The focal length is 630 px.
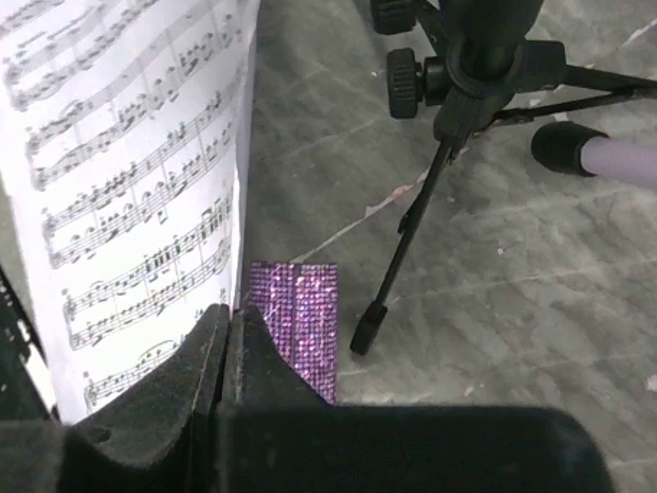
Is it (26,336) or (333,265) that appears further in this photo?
(26,336)

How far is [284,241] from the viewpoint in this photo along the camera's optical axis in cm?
28.0

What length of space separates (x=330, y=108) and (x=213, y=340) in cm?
18.4

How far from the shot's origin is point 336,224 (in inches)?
10.91

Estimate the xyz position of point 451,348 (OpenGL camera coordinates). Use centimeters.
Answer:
(5.0, -4.2, -26.8)

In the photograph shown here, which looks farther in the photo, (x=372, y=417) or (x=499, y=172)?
(x=499, y=172)

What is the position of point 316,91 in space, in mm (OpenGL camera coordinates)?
(-6, 69, -280)

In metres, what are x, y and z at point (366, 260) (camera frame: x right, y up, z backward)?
(0.016, -0.006, -0.274)

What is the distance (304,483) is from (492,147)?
25.1 centimetres

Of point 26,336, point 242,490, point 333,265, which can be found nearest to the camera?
point 242,490

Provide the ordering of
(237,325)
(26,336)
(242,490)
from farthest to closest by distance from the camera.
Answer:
(26,336), (237,325), (242,490)

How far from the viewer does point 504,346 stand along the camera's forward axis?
26.4 cm

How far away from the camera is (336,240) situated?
0.28m

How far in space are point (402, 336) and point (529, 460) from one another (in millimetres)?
240

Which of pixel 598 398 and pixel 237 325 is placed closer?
pixel 237 325

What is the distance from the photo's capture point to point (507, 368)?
264 millimetres

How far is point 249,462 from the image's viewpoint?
0.03 metres

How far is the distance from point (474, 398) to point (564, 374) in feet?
0.12

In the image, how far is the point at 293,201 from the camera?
0.28 meters

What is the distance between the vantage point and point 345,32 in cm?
27.9

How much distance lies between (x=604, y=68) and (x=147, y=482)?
0.27 meters

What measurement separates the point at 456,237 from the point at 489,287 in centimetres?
2.5

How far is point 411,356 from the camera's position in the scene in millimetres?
270
